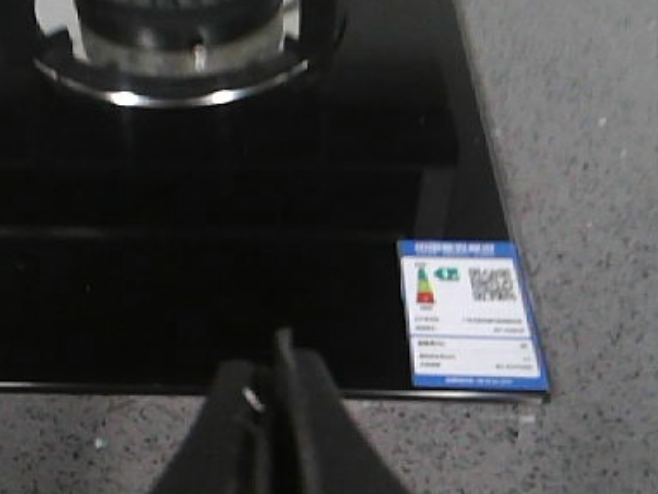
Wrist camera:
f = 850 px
depth of the energy label at (x=470, y=315): 320 mm
farther of the surface at (x=80, y=439) and the surface at (x=517, y=59): the surface at (x=517, y=59)
more remote of the surface at (x=373, y=493) and the surface at (x=164, y=225): the surface at (x=164, y=225)
the surface at (x=178, y=101) depth: 387 mm
deeper object, the surface at (x=104, y=432) vs the surface at (x=629, y=221): the surface at (x=629, y=221)
